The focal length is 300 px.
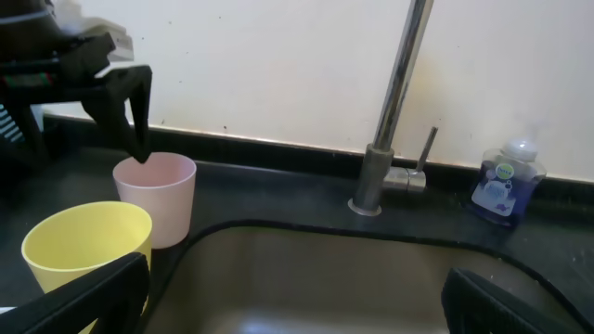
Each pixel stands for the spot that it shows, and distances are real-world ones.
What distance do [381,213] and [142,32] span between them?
17.04 inches

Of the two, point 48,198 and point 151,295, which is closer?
point 151,295

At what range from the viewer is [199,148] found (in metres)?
0.49

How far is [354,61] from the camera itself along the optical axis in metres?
0.45

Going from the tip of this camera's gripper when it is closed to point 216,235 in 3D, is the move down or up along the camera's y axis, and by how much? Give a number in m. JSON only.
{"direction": "down", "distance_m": 0.047}

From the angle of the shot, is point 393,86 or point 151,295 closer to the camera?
point 151,295

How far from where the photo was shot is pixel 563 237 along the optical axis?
44.8cm

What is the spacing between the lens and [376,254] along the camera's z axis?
1.348ft

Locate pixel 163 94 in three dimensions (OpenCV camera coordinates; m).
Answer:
(-0.203, -0.117, 0.468)

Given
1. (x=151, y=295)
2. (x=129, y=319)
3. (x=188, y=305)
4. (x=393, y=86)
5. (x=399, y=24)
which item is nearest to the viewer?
(x=129, y=319)

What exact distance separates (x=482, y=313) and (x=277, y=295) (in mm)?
392

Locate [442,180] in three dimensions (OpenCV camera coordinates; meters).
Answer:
(0.256, 0.018, 0.530)

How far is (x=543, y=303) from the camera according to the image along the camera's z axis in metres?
0.35

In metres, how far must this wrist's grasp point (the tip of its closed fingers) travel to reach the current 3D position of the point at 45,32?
0.23

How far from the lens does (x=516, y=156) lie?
1.401 ft

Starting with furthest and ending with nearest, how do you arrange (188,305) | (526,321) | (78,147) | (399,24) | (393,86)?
(78,147) > (399,24) > (393,86) > (188,305) > (526,321)

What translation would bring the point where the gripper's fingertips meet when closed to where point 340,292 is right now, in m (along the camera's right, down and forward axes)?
(0.064, 0.146, 0.337)

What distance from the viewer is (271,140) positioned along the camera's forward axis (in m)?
0.50

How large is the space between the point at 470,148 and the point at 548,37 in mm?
191

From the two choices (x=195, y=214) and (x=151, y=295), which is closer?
(x=151, y=295)

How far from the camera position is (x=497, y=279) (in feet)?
1.29

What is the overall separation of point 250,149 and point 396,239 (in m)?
0.26

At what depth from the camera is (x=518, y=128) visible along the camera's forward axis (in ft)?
1.65

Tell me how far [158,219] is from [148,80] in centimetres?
13.4

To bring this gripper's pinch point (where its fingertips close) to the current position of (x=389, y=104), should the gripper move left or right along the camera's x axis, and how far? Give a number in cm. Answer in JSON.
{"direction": "right", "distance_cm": 11.6}

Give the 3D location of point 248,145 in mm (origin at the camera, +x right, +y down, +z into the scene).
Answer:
(-76, -40, 490)

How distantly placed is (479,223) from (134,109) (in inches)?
18.84
